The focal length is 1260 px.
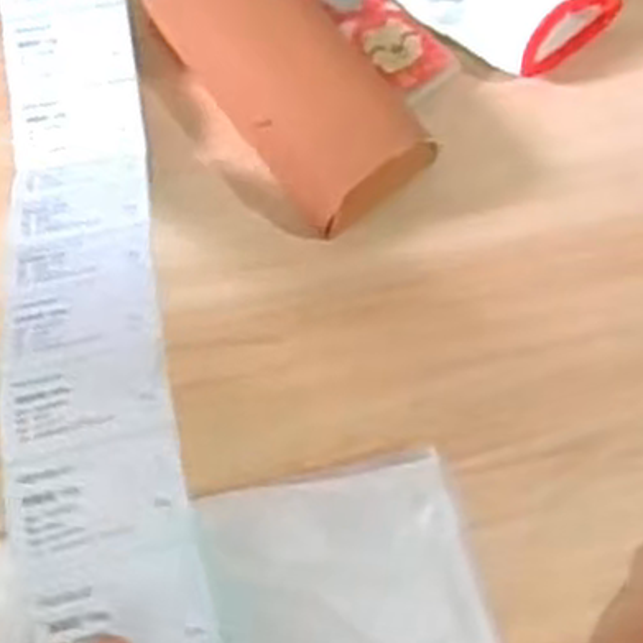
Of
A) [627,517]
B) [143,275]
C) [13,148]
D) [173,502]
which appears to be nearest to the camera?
[173,502]

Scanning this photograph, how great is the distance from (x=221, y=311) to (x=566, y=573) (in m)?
0.185

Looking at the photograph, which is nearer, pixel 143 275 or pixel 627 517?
pixel 143 275

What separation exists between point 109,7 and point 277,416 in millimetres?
218

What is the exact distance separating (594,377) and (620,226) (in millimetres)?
77

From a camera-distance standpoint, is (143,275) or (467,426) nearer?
(143,275)

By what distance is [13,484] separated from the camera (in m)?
0.406

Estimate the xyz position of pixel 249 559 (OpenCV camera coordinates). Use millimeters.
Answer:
(-30, 100, 525)

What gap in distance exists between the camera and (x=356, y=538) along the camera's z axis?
0.521 m

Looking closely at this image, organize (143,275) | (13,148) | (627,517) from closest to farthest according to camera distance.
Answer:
1. (143,275)
2. (627,517)
3. (13,148)

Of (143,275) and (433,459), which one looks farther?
(433,459)

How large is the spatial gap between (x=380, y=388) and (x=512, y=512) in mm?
79

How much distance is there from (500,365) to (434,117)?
130 mm

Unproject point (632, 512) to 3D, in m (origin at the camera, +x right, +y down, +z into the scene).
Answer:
(0.131, 0.080, 0.532)

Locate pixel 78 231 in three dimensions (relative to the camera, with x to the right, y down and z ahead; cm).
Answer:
(-9.9, -3.7, 51.3)

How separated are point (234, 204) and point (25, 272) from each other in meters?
0.128

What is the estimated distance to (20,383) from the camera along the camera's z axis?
0.435 metres

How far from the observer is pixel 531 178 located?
600mm

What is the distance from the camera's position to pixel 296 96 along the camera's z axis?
56.1 cm

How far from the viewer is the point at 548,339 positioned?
0.565m

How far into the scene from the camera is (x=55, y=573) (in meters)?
0.394

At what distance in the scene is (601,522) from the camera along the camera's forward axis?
0.529 m

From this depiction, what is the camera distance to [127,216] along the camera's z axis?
0.517 metres
